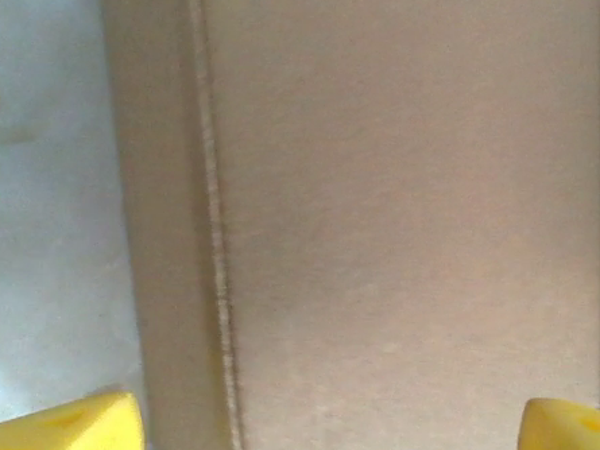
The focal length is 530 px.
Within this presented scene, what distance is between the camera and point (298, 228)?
10.7cm

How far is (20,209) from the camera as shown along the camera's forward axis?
0.127 metres

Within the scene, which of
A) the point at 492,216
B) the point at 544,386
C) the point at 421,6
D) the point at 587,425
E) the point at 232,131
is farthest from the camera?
the point at 544,386

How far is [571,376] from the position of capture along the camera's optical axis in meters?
0.170

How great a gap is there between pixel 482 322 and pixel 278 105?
0.273ft

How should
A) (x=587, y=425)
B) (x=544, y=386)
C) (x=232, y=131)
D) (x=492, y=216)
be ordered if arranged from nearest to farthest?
(x=587, y=425) → (x=232, y=131) → (x=492, y=216) → (x=544, y=386)

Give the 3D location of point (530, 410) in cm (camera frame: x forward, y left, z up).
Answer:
(8.8, -4.0, -3.2)

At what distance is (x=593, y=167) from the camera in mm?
169

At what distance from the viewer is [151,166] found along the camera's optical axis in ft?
0.389

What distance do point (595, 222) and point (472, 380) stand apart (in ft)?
0.242

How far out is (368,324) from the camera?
0.119 m

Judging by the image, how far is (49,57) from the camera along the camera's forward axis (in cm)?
12.8

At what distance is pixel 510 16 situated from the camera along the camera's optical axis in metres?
0.140

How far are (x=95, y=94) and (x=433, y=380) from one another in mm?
111

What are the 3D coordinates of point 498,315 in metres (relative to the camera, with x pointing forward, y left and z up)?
(0.146, -0.056, -0.026)

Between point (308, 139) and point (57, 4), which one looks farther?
point (57, 4)

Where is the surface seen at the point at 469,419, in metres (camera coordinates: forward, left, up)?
(0.143, -0.047, -0.054)

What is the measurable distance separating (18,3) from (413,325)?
11.9 centimetres

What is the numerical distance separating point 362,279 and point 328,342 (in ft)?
0.052

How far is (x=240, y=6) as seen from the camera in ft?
0.316

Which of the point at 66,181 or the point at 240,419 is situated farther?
the point at 66,181

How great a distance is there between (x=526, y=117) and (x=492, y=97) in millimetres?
16

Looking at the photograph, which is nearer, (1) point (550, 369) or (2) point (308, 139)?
(2) point (308, 139)
